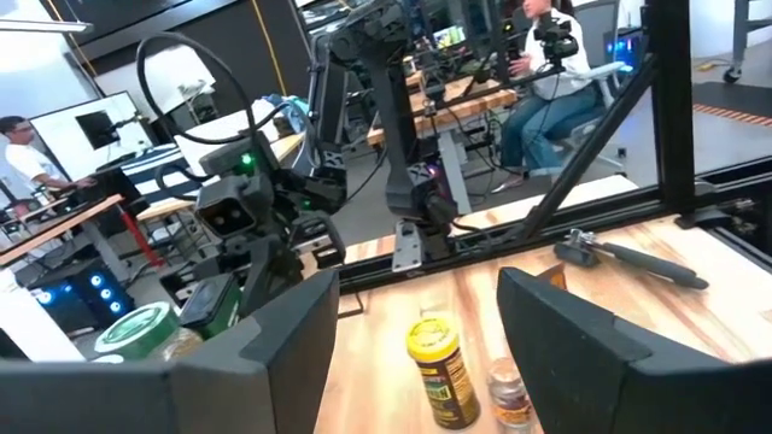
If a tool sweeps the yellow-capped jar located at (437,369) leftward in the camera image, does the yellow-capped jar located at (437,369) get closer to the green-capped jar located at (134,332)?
yes
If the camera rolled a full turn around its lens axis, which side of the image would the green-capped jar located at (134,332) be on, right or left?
left
